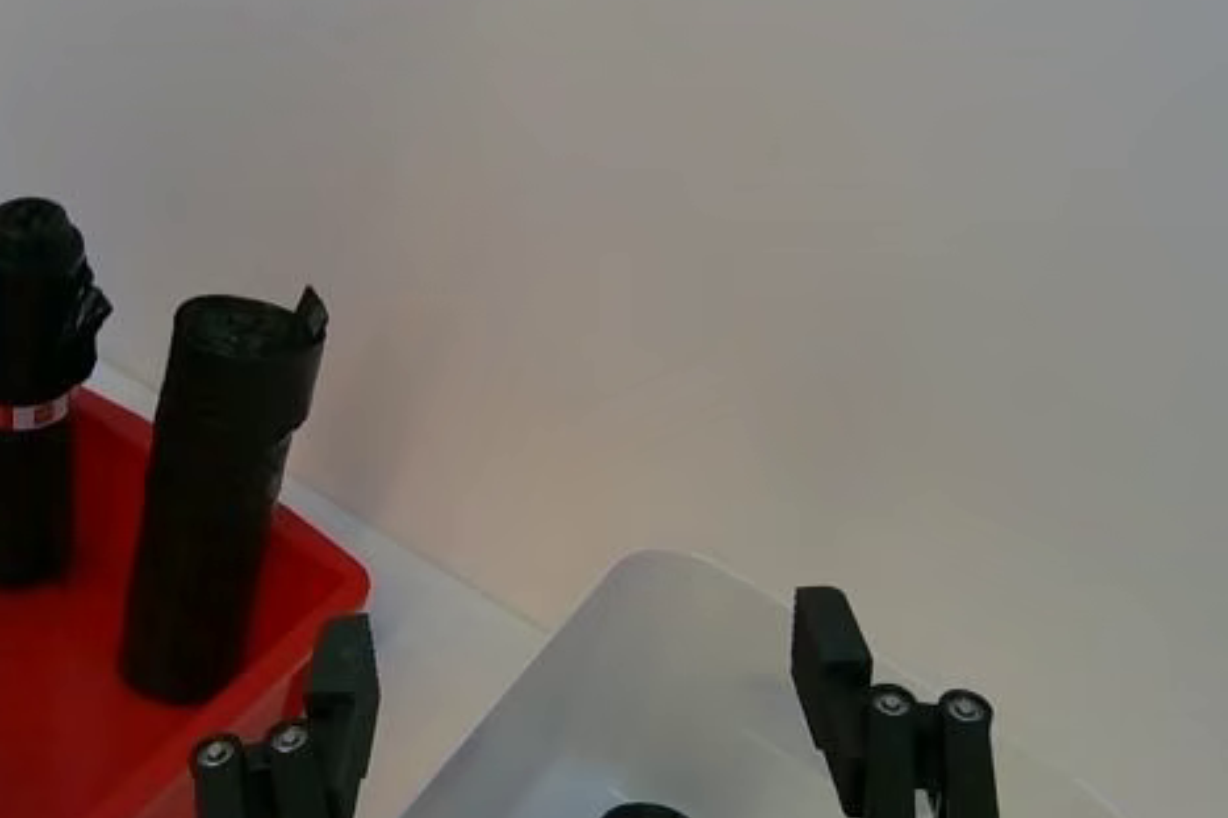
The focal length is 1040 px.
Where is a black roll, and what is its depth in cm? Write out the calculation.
Pixel: (235, 398)
Edges: (148, 477), (272, 502)
Span in the image = √((272 − 148)² + (502 − 477)²) = 126 px
Physical span ≈ 4.3 cm
Depth = focal length × physical span / span in the image = 1040 × 4.3 / 126 = 35.5 cm
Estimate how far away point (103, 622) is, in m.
0.416
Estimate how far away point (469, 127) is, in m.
0.421
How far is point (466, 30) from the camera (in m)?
0.407
